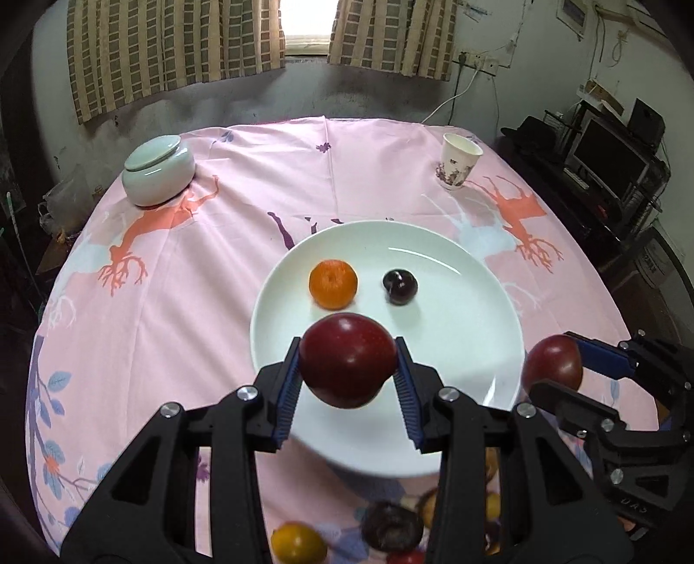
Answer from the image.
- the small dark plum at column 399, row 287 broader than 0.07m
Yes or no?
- No
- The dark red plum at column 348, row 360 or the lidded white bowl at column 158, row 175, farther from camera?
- The lidded white bowl
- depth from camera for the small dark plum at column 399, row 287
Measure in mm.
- 251mm
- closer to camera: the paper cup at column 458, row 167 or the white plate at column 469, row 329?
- The white plate
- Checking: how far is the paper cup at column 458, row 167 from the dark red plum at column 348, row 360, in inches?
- 15.7in
